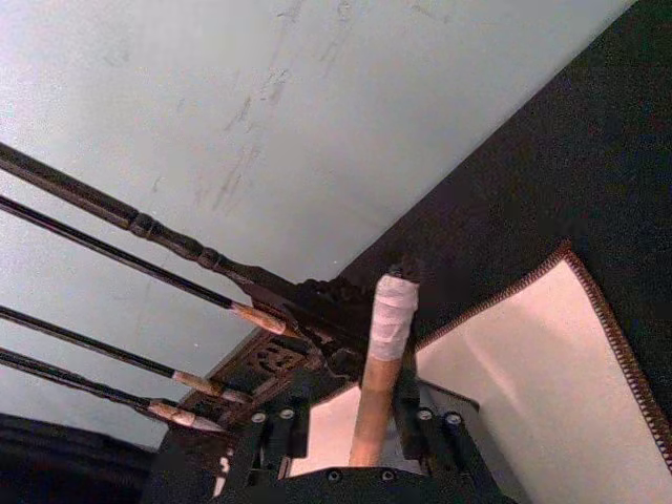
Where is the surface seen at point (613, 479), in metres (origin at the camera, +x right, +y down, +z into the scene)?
(0.111, 0.090, 0.163)

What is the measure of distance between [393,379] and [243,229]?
0.332 meters

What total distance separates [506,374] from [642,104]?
0.168 m

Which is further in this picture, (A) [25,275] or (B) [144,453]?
(B) [144,453]

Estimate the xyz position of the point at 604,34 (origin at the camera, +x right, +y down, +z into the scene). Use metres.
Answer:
(0.183, -0.148, 0.277)

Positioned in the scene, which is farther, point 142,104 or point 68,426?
point 68,426

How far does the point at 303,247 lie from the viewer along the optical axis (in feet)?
1.515

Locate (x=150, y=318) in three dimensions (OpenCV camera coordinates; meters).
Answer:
(-0.261, 0.094, 0.587)

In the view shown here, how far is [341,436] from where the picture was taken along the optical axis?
0.331m

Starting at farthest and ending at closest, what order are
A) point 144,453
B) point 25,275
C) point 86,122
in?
1. point 144,453
2. point 25,275
3. point 86,122

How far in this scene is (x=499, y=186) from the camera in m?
0.305

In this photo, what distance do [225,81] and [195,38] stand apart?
36mm

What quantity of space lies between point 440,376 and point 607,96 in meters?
0.203

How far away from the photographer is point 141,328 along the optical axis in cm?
60.7

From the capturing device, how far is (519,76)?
31.3 cm

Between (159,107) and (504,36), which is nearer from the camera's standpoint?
(504,36)

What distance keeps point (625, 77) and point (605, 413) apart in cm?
19.8

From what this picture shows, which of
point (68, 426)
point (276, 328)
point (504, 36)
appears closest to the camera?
point (276, 328)

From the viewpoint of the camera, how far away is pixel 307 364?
314 millimetres

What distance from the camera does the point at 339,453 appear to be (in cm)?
32.4

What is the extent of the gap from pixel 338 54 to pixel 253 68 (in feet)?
0.223

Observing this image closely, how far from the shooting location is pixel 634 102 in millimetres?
234

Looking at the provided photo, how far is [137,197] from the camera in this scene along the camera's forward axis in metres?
0.425
